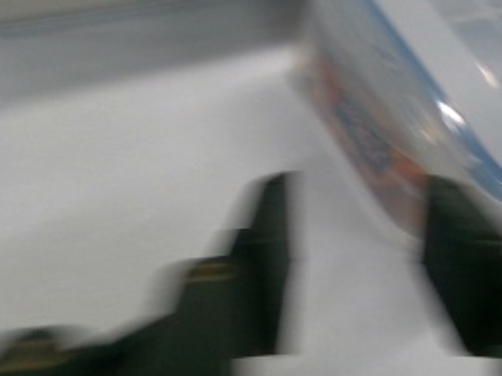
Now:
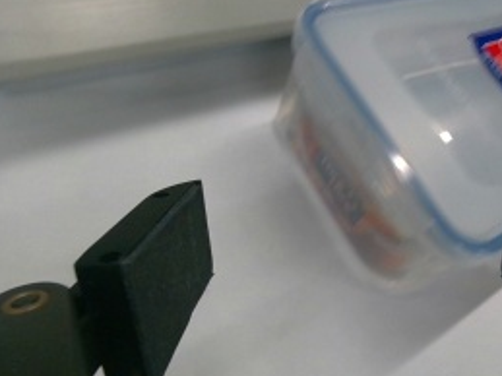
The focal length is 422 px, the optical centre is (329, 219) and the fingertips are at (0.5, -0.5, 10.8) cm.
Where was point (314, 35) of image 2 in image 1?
out of view
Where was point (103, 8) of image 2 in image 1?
out of view
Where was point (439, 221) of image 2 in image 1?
[487, 162]
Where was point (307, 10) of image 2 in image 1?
out of view
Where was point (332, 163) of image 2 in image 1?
[357, 110]
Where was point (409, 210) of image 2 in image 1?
[453, 152]
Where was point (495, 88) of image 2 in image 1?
out of view
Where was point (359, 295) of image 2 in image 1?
[385, 253]
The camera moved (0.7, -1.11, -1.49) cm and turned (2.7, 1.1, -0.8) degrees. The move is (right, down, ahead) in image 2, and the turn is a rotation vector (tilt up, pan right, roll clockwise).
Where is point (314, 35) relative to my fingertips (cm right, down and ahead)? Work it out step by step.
In image 1: out of view, so can't triangulate
Depth ≈ 15.9 cm
Right of the camera = (x - centre x) * depth / focal length = (314 - 329) * 15.9 / 422 = -0.6 cm
Down from the camera = (y - centre y) * depth / focal length = (35 - 219) * 15.9 / 422 = -6.9 cm
From the fingertips = (right, down, depth) - fingertips = (-0.6, -6.9, 15.9) - (0.5, -0.5, 10.8) = (-1.1, -6.4, 5.1) cm
Between the fingers? no
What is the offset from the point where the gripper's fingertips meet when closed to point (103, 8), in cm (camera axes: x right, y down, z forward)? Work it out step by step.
In image 1: out of view, so can't triangulate
Depth ≈ 19.9 cm
Right of the camera ≈ -10.8 cm
Down from the camera ≈ -10.1 cm
From the fingertips = (right, down, depth) - fingertips = (-10.8, -10.1, 19.9) - (0.5, -0.5, 10.8) = (-11.3, -9.6, 9.1) cm
Between the fingers? no
